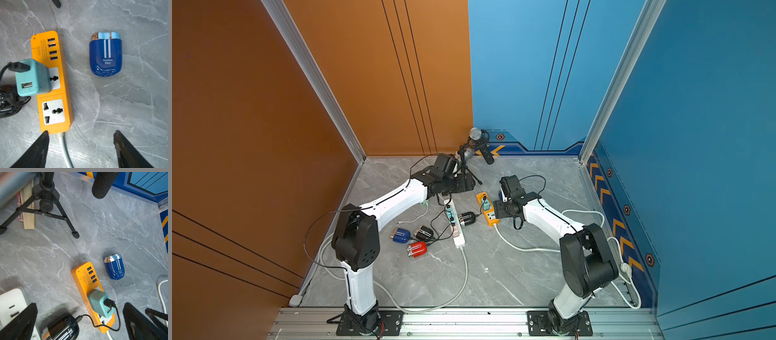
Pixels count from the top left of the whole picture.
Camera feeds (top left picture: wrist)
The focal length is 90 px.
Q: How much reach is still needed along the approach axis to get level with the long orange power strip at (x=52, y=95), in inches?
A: Around 2.5 in to go.
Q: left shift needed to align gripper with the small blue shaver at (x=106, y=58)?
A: no
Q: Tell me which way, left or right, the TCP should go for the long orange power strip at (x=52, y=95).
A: left
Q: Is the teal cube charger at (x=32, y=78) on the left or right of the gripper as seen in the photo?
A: Left, judging by the image.
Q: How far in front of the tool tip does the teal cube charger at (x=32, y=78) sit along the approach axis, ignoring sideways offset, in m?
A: 0.037 m in the pointing direction.
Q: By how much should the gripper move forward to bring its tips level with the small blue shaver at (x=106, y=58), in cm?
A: 9.0 cm more.
